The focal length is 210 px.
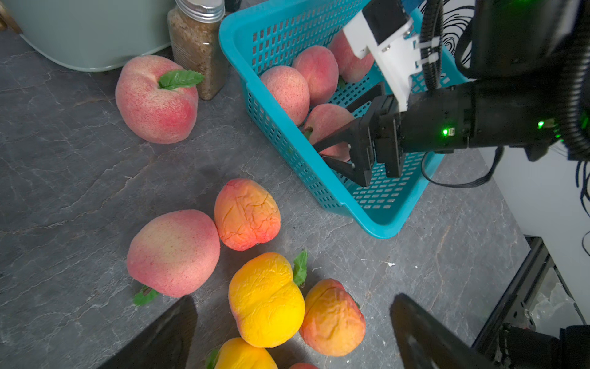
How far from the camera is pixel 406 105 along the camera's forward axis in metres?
0.195

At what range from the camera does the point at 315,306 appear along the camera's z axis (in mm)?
226

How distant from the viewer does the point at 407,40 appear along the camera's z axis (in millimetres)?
183

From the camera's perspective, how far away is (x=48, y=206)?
196 mm

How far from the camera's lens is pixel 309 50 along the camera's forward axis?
0.287m

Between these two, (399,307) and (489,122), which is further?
(489,122)

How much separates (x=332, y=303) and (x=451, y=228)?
330 mm

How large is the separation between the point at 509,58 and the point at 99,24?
13.33 inches

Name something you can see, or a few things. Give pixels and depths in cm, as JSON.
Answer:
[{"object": "yellow peach", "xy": [266, 300], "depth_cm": 18.3}]

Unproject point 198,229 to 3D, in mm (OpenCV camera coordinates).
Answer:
(-85, 36, 185)

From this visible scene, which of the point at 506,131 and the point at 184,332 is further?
the point at 506,131

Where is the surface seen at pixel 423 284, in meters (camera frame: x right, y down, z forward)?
(0.219, 0.154, 0.346)

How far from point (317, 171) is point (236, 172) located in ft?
0.408

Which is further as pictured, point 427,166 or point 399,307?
point 427,166

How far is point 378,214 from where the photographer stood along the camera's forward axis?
0.237 meters

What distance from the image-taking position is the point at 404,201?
0.746ft

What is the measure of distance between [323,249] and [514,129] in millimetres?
224

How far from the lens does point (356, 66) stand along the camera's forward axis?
0.339 metres
